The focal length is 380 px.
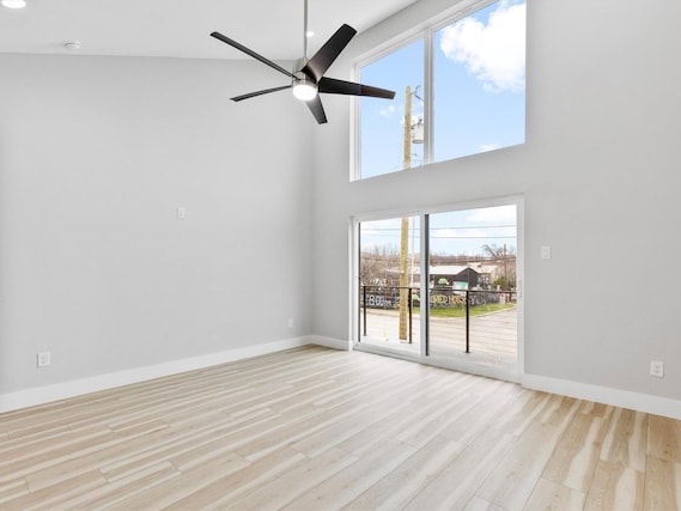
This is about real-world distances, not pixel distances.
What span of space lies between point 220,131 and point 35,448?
3.58 meters

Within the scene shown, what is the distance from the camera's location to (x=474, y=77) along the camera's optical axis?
423cm

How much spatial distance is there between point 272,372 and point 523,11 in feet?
15.3

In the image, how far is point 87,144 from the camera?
12.2ft

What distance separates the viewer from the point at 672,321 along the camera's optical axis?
292 centimetres

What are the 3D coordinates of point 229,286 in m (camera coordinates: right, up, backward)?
(-1.39, -0.39, -4.78)

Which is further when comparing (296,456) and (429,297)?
(429,297)

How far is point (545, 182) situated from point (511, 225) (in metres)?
0.53

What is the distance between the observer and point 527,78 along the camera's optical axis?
3.71m

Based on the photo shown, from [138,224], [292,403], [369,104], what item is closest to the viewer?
[292,403]

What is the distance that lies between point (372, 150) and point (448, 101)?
1217 mm

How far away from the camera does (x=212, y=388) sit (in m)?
3.80

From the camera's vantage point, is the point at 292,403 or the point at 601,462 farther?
the point at 292,403

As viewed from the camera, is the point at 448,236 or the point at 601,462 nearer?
the point at 601,462

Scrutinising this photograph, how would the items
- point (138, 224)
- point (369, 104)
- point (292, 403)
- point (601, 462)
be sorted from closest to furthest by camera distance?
point (601, 462) < point (292, 403) < point (138, 224) < point (369, 104)

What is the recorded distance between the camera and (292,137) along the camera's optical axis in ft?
17.9

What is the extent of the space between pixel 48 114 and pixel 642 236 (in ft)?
17.3

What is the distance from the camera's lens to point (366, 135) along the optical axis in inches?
210

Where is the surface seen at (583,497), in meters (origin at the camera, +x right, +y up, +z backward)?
(1.28, -1.27, -1.94)

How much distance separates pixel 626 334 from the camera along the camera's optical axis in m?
3.11

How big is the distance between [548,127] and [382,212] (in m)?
2.13

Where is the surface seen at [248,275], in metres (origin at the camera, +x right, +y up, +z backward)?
(-1.20, -0.27, -4.97)

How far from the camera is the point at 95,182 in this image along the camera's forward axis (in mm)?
3765
